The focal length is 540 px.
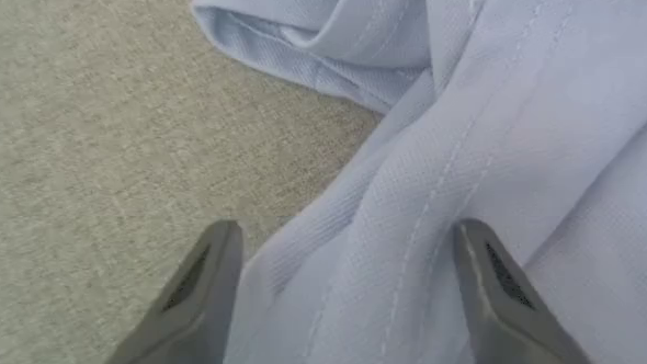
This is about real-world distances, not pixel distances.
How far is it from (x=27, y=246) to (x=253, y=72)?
0.256 feet

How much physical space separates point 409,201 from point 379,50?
1.85 inches

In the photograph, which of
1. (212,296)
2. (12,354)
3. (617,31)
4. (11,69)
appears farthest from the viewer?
(11,69)

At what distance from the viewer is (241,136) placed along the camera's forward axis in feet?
0.526

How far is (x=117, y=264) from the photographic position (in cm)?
14.9

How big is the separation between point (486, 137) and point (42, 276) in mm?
119

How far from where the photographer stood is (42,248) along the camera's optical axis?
0.496 feet

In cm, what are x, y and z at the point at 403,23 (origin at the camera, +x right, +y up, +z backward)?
(1.9, 3.9, -13.0)

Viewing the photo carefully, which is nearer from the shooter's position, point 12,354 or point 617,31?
point 617,31

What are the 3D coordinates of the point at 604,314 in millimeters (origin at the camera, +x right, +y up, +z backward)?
(57, -27, -108)

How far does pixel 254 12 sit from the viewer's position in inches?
5.50

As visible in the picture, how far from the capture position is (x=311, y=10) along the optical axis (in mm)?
135

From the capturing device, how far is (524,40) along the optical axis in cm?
11.1

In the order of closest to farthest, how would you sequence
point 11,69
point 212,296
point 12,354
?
point 212,296
point 12,354
point 11,69

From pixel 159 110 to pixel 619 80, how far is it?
123 millimetres

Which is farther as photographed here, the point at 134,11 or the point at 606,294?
the point at 134,11

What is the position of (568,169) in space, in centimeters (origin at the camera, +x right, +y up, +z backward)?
(5.0, 0.2, -10.8)

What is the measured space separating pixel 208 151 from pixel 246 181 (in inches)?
0.56

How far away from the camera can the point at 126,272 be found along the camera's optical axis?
14.8 centimetres

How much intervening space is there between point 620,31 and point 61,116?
0.151m

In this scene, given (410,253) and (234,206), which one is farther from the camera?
(234,206)

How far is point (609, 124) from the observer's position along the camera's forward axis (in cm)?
10.7

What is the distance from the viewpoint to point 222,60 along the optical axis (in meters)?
0.169
